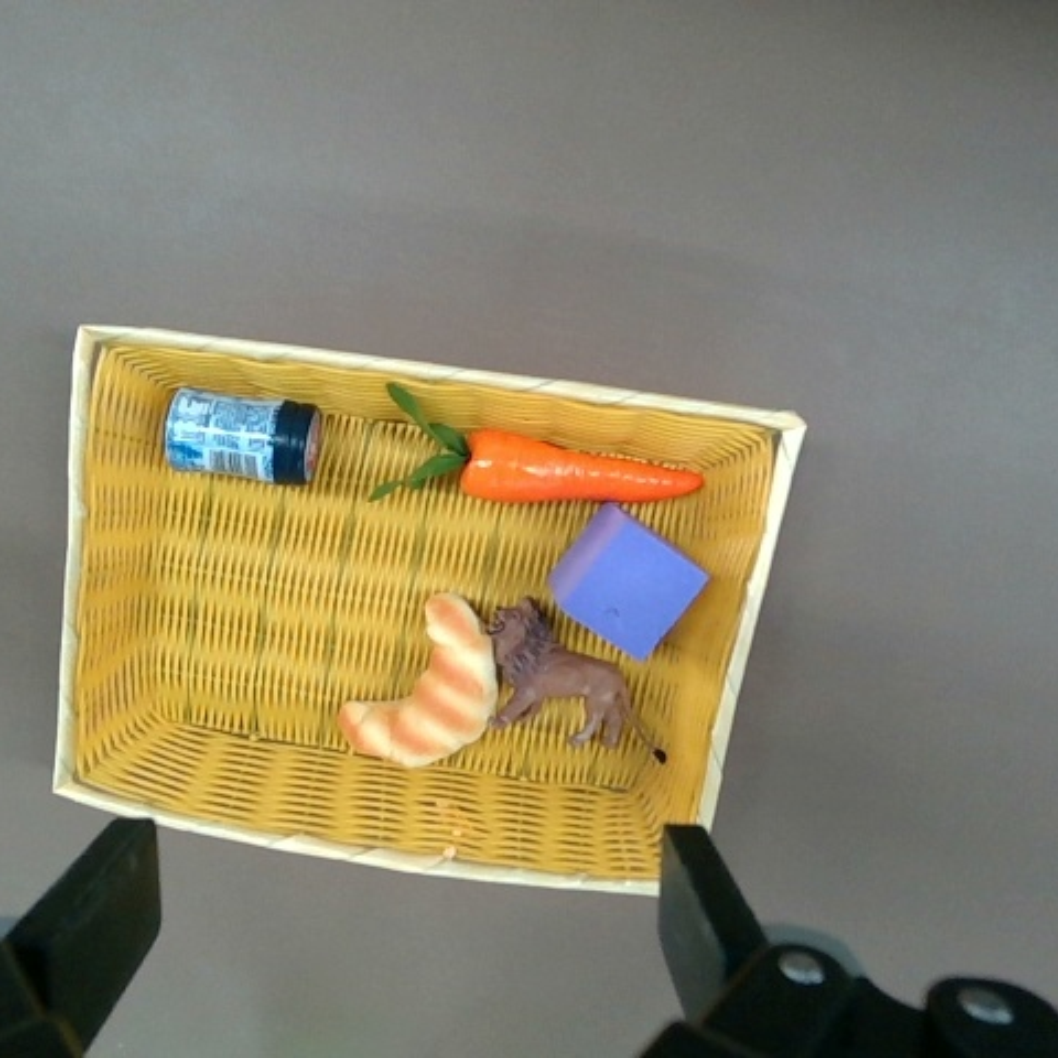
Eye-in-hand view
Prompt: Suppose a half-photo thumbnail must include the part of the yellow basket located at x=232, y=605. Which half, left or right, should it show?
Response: left

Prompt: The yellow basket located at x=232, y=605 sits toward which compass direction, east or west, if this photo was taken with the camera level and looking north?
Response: west

